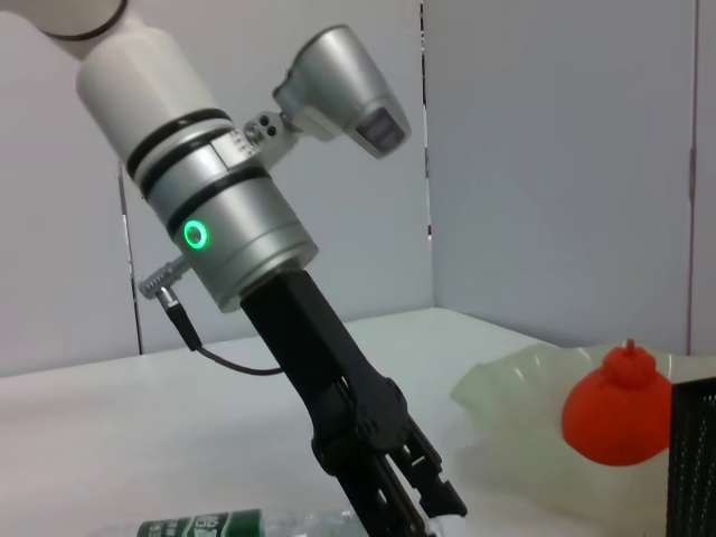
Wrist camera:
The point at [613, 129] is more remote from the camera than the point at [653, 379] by 0.21 meters.
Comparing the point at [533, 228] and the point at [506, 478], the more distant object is the point at [533, 228].
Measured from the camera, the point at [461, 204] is 0.88 meters away.
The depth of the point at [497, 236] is 0.83 meters.
